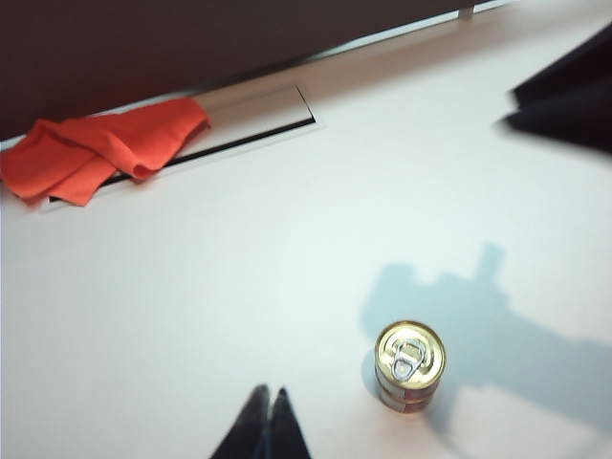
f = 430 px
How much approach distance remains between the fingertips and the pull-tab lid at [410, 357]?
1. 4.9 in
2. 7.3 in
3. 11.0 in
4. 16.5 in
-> 2. 7.3 in
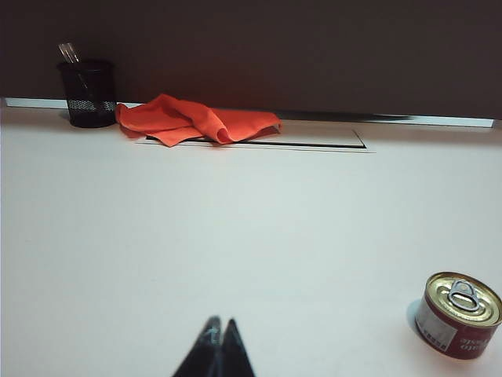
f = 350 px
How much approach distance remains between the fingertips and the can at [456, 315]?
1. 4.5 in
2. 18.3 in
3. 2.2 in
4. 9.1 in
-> 1. 4.5 in
